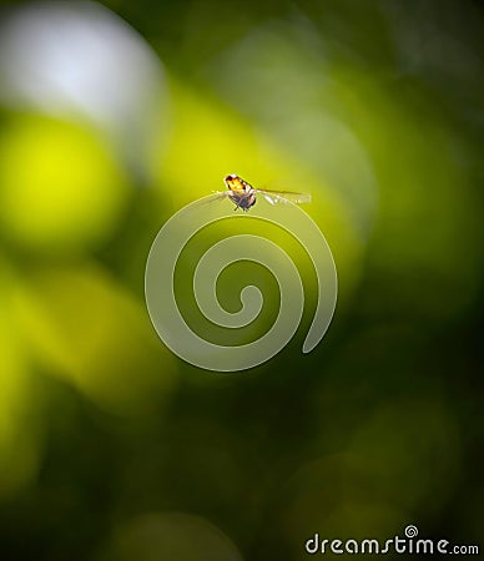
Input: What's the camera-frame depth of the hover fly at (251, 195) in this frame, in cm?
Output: 21.0
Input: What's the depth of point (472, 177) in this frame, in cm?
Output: 21.3
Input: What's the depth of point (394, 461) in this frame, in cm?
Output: 21.2
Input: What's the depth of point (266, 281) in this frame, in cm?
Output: 20.8
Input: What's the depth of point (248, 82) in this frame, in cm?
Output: 21.2
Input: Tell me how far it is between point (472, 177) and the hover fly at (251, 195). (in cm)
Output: 4.0
